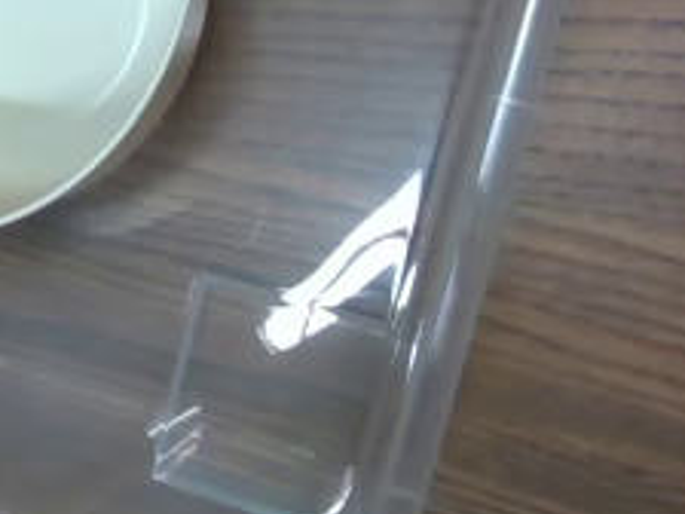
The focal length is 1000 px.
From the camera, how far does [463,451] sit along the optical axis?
33.9 centimetres

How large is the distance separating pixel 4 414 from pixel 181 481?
7.3 cm

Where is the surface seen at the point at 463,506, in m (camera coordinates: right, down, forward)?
(0.038, 0.082, 0.339)

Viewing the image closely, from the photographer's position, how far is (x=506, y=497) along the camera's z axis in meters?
0.34

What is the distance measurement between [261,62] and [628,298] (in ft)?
0.46

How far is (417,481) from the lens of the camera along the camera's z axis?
20.9 cm

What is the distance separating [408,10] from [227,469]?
0.547 ft

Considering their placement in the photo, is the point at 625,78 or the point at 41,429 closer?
the point at 625,78

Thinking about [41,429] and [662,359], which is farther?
[41,429]

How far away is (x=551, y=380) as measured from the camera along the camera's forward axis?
1.101 feet

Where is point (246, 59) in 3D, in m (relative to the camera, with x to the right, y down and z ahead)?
(-0.034, -0.068, 0.343)

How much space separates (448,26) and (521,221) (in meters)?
0.07

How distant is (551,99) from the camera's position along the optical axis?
1.093 ft

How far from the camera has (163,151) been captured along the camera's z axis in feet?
1.14

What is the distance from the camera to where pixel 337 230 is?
0.34 meters

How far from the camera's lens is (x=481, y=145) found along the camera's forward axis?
20.6cm

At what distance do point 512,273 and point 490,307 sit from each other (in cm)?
1.3

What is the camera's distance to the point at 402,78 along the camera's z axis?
33.7 cm

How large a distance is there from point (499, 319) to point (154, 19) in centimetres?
15.3

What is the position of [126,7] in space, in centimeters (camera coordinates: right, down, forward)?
(-7.6, -8.8, 34.3)
